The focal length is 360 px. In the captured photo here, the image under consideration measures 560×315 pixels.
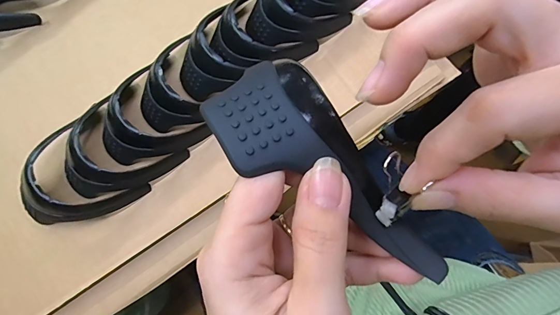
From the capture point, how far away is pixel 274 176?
5.34 inches

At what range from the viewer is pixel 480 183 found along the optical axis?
131 millimetres

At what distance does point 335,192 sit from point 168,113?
190mm

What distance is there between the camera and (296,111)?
13.8 centimetres

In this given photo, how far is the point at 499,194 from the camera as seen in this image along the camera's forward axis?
0.129 meters

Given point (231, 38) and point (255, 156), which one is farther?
point (231, 38)

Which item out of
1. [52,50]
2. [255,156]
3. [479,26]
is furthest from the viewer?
[52,50]

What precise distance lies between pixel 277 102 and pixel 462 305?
0.185m

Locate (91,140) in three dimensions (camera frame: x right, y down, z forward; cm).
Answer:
(-15.9, -1.5, 30.3)

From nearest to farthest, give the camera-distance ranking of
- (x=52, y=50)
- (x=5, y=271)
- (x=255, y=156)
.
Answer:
(x=255, y=156) → (x=5, y=271) → (x=52, y=50)

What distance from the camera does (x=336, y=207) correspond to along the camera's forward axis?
0.432 feet

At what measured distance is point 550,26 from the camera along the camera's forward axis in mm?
111

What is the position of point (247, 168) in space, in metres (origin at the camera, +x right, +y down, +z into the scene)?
(-0.012, 0.004, 0.130)

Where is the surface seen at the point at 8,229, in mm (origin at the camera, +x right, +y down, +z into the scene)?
(-218, 58, 288)

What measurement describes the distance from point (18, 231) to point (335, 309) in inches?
11.25

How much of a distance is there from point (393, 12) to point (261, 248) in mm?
96

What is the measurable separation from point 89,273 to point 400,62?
287 millimetres

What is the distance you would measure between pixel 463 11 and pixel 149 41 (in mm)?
280

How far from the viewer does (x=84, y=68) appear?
0.313 metres

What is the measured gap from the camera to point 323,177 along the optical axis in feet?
0.436

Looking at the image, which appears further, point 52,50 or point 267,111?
point 52,50

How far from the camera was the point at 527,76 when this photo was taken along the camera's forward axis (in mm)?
112
